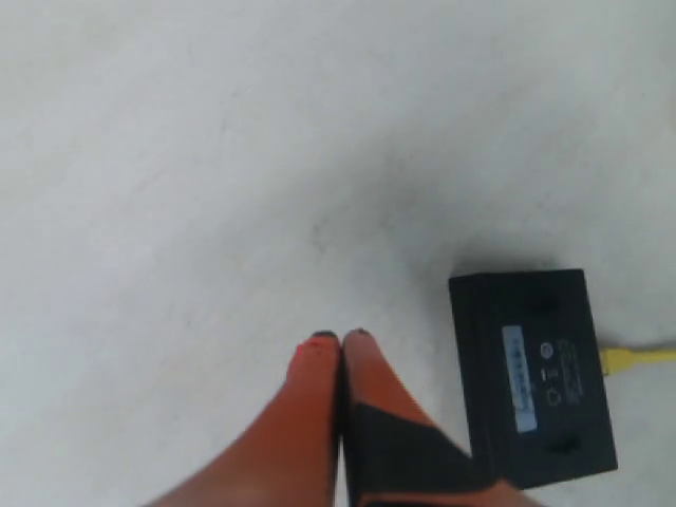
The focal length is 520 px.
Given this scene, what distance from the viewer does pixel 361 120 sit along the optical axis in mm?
223

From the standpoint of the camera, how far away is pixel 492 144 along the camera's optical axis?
0.25 metres

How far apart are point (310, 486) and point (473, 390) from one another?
14.7 cm

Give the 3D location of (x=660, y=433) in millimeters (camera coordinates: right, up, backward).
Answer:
(152, -95, -246)

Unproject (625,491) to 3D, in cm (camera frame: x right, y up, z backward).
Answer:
(12.8, -11.6, -23.2)

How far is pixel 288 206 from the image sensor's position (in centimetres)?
20.3

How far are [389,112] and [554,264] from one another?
0.344 ft

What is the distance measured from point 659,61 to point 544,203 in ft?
0.44

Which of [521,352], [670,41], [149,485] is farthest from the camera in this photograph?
[670,41]

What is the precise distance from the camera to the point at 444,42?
0.25 metres

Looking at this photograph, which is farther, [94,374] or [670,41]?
[670,41]

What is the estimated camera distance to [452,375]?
214 millimetres

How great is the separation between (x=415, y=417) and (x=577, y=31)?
27.2cm

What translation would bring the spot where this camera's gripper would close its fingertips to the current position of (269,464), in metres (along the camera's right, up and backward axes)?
(-0.010, 0.002, 0.053)

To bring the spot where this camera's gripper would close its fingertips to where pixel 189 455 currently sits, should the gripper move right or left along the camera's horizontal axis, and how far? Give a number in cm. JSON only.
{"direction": "left", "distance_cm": 5.0}

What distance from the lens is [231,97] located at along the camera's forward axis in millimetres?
204

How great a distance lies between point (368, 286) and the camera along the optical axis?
0.683ft

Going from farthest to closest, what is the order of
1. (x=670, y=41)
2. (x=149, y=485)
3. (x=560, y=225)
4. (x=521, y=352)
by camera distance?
(x=670, y=41) → (x=560, y=225) → (x=521, y=352) → (x=149, y=485)

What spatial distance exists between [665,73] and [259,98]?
24.4 centimetres

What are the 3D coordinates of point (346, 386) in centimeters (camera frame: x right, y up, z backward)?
(0.2, -2.9, -9.8)

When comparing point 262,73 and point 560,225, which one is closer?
point 262,73

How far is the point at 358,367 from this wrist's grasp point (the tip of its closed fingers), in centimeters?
2.4

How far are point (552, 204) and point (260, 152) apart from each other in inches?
5.65

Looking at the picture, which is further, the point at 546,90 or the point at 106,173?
the point at 546,90

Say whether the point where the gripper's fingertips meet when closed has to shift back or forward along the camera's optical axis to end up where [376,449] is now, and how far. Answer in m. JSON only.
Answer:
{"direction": "back", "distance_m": 0.048}

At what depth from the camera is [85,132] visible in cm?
18.2

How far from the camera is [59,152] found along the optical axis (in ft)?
0.58
